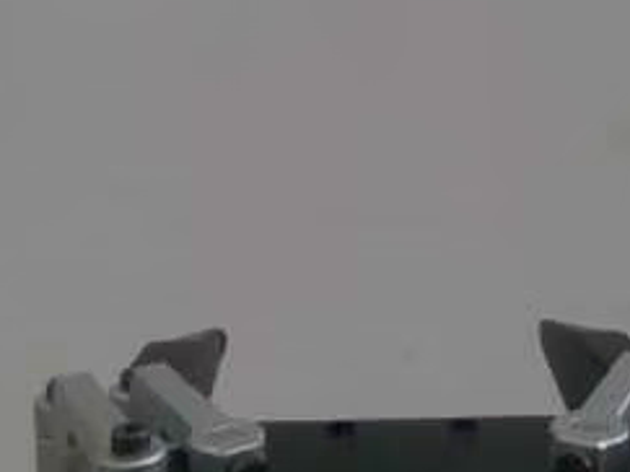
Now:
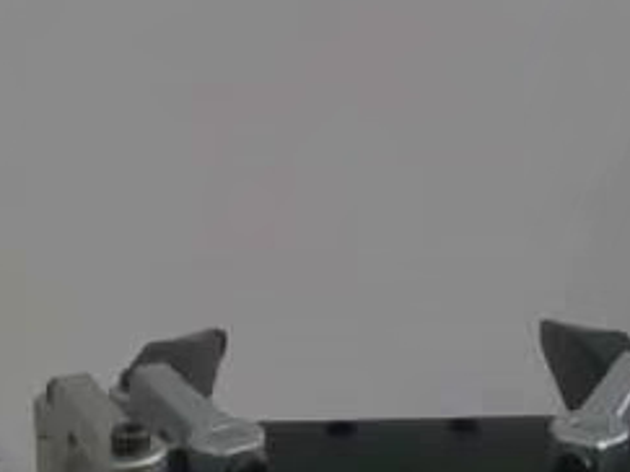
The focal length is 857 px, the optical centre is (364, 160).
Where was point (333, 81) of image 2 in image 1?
[374, 211]
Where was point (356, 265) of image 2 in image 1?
[406, 396]
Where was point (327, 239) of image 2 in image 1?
[376, 371]
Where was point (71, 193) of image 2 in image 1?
[121, 335]
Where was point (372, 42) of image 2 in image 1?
[411, 169]
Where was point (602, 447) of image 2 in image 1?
on the gripper
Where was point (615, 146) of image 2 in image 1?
out of view
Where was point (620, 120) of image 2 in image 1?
out of view
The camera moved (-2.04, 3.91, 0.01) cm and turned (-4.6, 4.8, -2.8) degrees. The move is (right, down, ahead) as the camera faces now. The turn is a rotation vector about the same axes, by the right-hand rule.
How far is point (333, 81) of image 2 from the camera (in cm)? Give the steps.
Same point in image 1: (374, 211)
Lens distortion: small
With the camera's turn undone = (374, 211) rotated by (4.6, -4.8, 2.8) degrees = (301, 141)
Shift in y = 141 - 81 = 60 px
Pixels from centre = 141 - 160 = -19 px
Depth = (focal length × move down - pixels from centre × move ahead) / shift = (857 × 3.91 - (-19) × 0.01) / 60 = (3350.87 - (-0.19)) / 60 = 3351.06 / 60 = 55.9 cm
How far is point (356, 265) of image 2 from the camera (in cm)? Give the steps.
Same point in image 1: (406, 396)
Lens distortion: small
With the camera's turn undone = (406, 396) rotated by (4.6, -4.8, 2.8) degrees = (324, 323)
Shift in y = 323 - 265 = 58 px
Pixels from centre = 323 - 160 = 163 px
Depth = (focal length × move down - pixels from centre × move ahead) / shift = (857 × 3.91 - 163 × 0.01) / 58 = (3350.87 - 1.63) / 58 = 3349.24 / 58 = 57.7 cm
